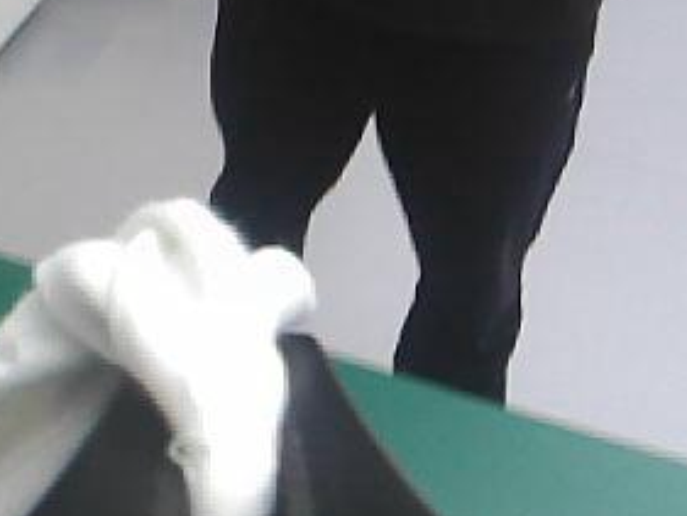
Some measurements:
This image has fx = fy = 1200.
the point at (297, 194) z-depth (m) = 1.32
camera-to-point at (331, 294) distance (m) = 1.97
camera-to-point at (431, 343) distance (m) = 1.42
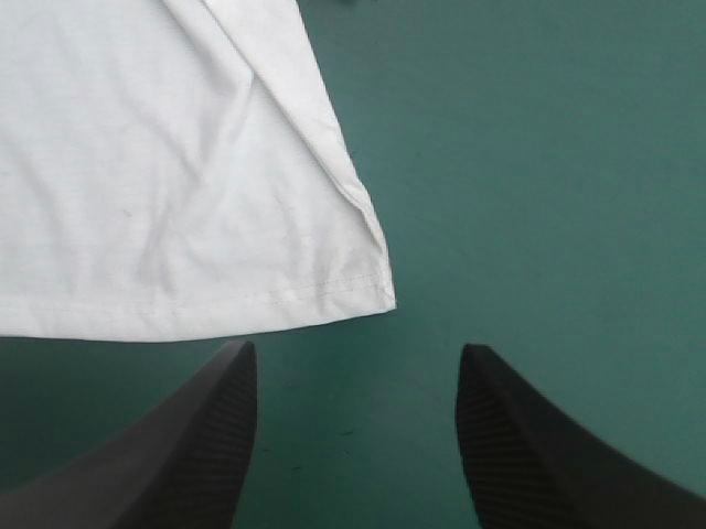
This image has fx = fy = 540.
the T-shirt at (167, 197) z-depth (m) = 0.29
camera-to-point at (580, 35) distance (m) = 0.31
camera-to-point at (686, 192) distance (m) = 0.30
